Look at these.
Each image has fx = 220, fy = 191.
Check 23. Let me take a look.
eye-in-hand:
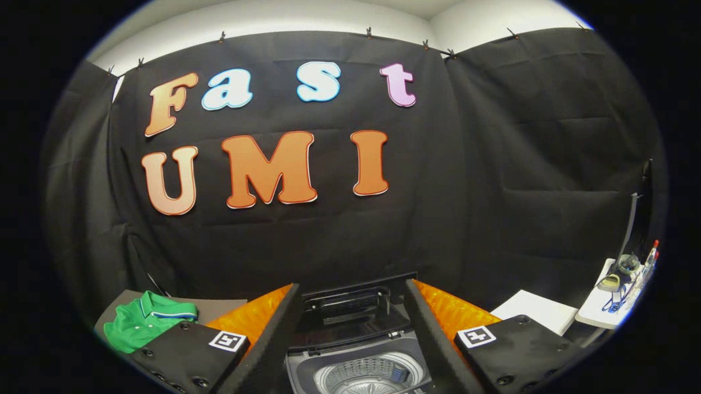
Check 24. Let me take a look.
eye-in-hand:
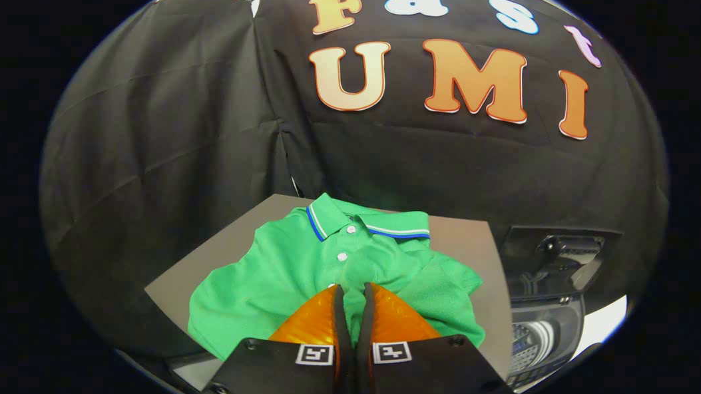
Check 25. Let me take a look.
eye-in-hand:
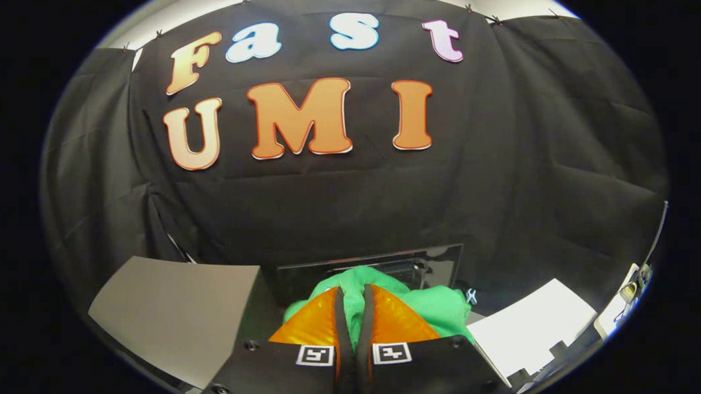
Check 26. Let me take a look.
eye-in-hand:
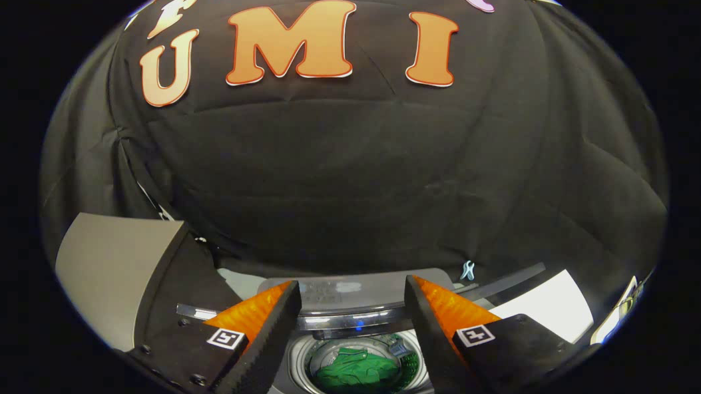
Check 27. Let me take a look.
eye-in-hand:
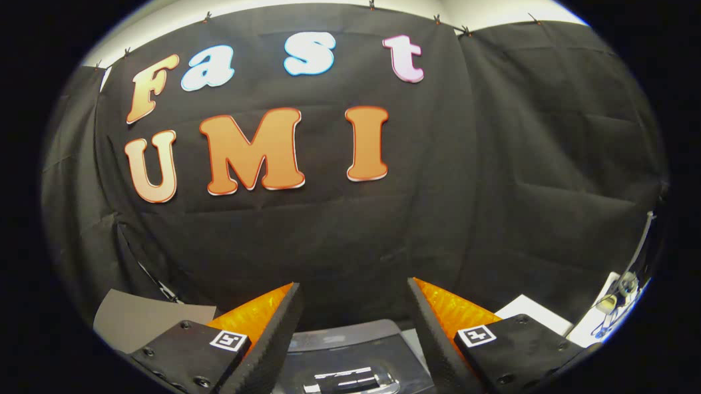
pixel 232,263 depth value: 83.4 centimeters
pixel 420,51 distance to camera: 78.6 centimeters
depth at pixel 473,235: 96.4 centimeters
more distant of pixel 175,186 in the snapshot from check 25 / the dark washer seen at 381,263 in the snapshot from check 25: Pixel 175,186 in the snapshot from check 25
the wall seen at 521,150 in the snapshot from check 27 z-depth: 72.6 centimeters
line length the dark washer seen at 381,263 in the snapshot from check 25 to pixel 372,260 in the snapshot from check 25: 2.0 centimeters
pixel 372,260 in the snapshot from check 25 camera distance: 38.4 centimeters
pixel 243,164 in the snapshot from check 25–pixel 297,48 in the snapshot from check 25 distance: 59.5 centimeters
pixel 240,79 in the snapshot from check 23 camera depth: 79.0 centimeters
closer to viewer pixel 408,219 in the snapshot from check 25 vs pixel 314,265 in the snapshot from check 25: Pixel 314,265 in the snapshot from check 25
